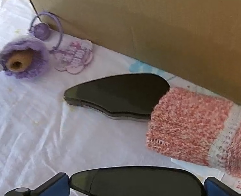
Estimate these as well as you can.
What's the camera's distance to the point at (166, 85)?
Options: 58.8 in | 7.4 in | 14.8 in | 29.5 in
7.4 in
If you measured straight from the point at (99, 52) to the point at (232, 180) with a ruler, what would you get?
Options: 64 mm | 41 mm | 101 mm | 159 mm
159 mm
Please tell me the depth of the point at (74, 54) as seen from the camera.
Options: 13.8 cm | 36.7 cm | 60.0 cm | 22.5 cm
22.5 cm
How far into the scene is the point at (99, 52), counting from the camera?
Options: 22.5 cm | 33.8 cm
22.5 cm
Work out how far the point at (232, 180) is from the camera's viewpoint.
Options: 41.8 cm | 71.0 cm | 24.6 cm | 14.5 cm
14.5 cm
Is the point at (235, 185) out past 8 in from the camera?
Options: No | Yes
No
